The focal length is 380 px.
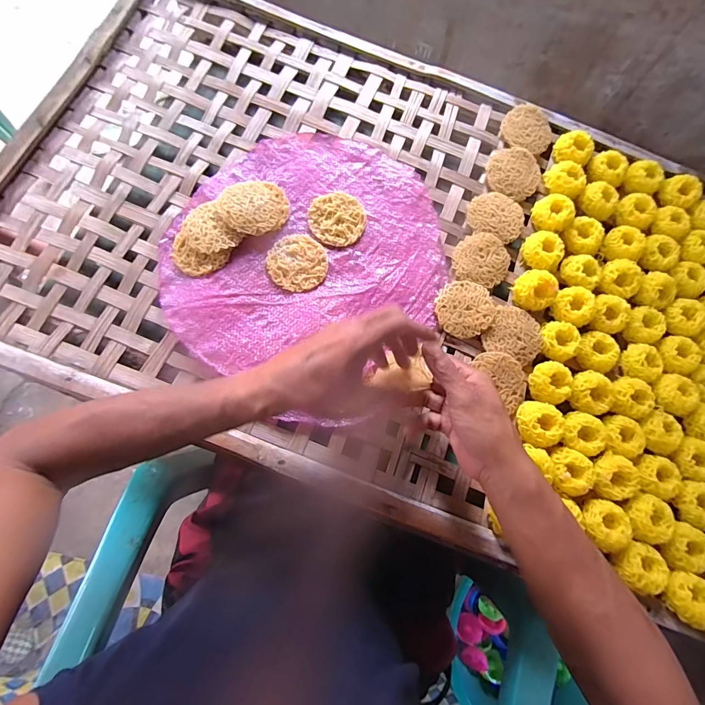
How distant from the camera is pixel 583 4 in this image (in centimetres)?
73.8

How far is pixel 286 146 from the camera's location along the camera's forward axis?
518mm

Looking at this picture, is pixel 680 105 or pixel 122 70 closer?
pixel 122 70

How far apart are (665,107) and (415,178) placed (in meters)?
0.797

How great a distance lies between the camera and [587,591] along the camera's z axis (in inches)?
11.64

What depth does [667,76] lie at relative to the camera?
2.702 feet

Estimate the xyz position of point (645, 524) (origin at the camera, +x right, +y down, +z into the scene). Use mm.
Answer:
(313, 183, 407)

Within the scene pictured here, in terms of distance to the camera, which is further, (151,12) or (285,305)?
(151,12)

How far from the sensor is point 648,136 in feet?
3.066

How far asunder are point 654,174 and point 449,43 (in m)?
0.586

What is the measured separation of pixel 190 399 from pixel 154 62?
1.687 ft

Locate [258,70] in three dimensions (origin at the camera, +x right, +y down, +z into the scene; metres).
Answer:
(-0.134, -0.402, 0.543)

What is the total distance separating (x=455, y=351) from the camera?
47.0 cm

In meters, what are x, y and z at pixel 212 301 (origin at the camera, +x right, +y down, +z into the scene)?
(-0.166, -0.060, 0.453)

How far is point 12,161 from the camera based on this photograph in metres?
0.482

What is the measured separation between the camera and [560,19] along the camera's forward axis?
766mm

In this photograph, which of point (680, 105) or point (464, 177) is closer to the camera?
point (464, 177)

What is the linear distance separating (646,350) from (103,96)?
0.785m

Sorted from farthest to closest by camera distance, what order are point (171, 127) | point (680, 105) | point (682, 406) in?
point (680, 105)
point (171, 127)
point (682, 406)

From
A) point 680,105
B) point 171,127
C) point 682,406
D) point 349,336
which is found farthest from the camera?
point 680,105

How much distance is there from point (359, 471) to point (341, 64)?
566mm

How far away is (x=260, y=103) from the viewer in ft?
1.751

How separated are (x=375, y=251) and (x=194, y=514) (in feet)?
1.428
